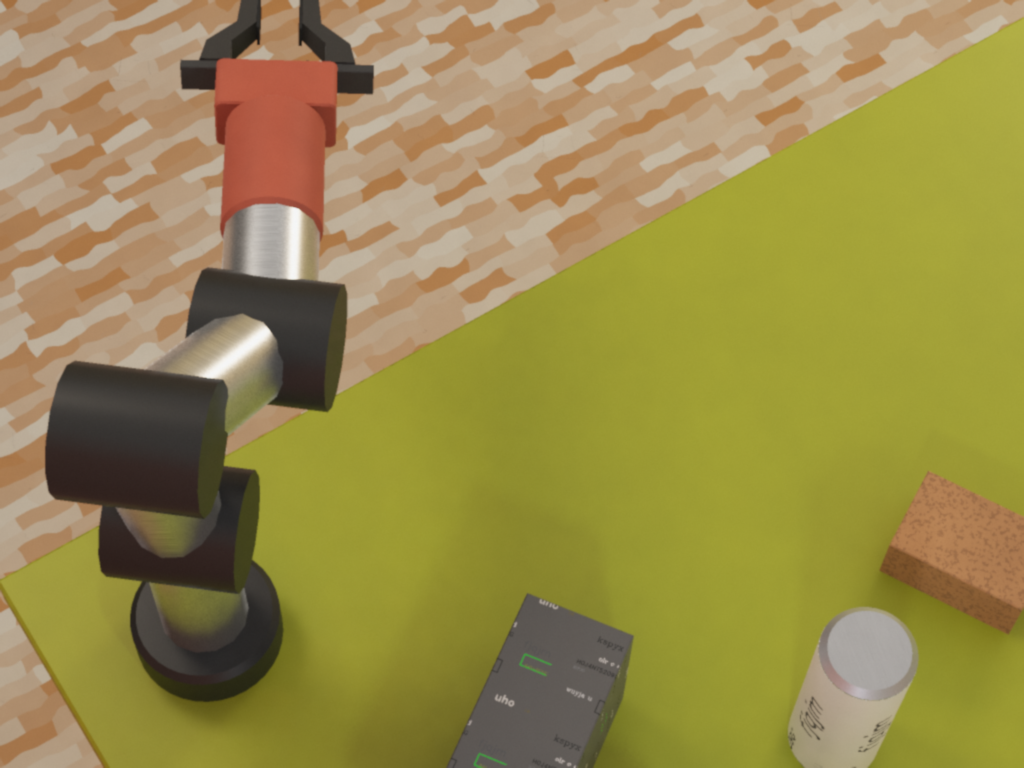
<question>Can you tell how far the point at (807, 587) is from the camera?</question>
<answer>1.30 m</answer>
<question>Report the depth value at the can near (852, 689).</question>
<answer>1.13 m</answer>
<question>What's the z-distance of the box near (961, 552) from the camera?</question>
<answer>1.28 m</answer>
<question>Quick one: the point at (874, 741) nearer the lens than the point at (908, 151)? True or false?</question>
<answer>true</answer>
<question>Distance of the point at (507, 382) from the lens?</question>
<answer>1.37 m</answer>
